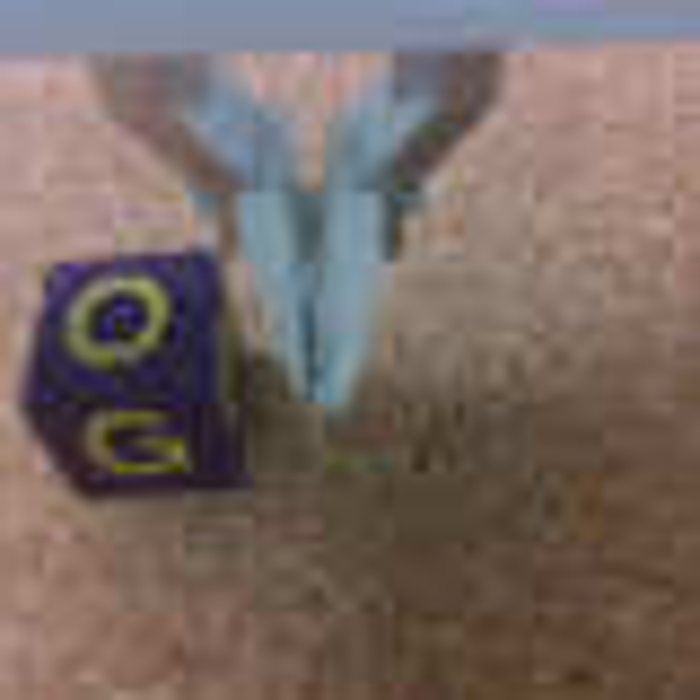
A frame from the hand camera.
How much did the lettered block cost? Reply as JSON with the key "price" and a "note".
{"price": null, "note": "The photo can't show what the block cost."}
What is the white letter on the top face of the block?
The letter is yellow, an O.
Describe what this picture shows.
A gripper with its two grey fingers close together points down over a speckled brown surface, beside a dark purple block with yellow letters.
Say the depth of the purple block @ (144,371). Report lengths in centimeters. A rough figure will do. Format: JSON
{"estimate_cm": 16}
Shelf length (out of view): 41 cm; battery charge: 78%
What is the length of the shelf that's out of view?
The shelf is given as 41 cm long.
